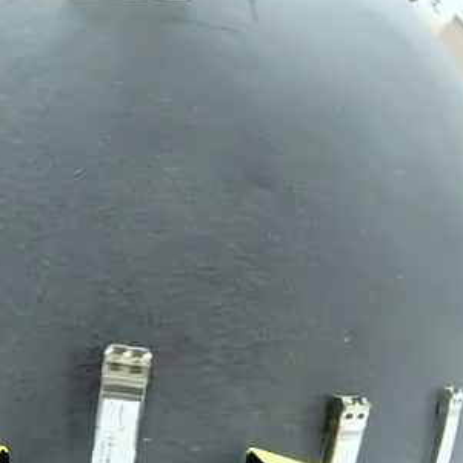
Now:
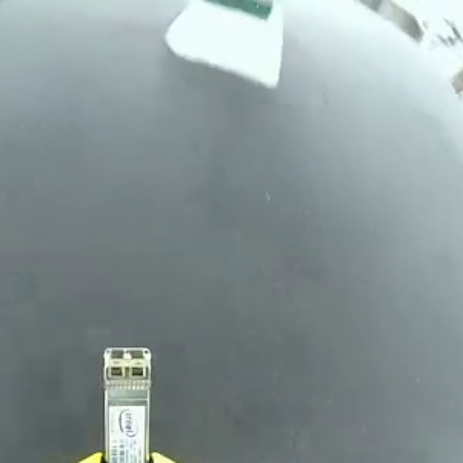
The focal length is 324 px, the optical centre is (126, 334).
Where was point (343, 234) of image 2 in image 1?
[297, 138]
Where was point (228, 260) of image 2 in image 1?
[167, 186]
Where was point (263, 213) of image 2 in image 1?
[199, 130]
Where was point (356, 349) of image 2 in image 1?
[335, 258]
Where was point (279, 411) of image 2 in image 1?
[258, 339]
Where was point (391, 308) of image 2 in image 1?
[368, 208]
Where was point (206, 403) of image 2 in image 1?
[172, 344]
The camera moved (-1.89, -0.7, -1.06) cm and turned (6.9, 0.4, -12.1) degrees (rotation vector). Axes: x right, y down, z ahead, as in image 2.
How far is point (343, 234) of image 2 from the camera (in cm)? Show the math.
Match in image 1: (297, 138)
Lens distortion: too large to triangulate
Estimated depth ≈ 13.9 cm
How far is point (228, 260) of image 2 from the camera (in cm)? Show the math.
Match in image 1: (167, 186)
Lens distortion: too large to triangulate
Estimated depth ≈ 13.5 cm
